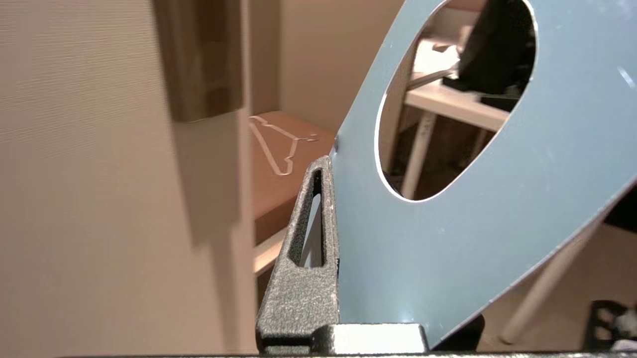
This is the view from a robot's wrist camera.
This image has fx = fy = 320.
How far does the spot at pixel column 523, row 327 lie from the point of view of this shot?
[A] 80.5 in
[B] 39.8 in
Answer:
[B] 39.8 in
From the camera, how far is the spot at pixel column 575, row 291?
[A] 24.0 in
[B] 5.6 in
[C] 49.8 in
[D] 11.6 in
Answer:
[C] 49.8 in
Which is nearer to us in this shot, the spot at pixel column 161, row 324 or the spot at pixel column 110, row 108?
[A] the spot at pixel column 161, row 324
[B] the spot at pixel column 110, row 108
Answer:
[B] the spot at pixel column 110, row 108
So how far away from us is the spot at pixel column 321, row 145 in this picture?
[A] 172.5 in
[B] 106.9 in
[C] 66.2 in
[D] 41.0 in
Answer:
[D] 41.0 in
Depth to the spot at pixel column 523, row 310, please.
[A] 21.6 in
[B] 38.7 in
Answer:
[B] 38.7 in
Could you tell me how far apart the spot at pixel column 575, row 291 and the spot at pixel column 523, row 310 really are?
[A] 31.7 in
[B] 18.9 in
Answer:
[B] 18.9 in
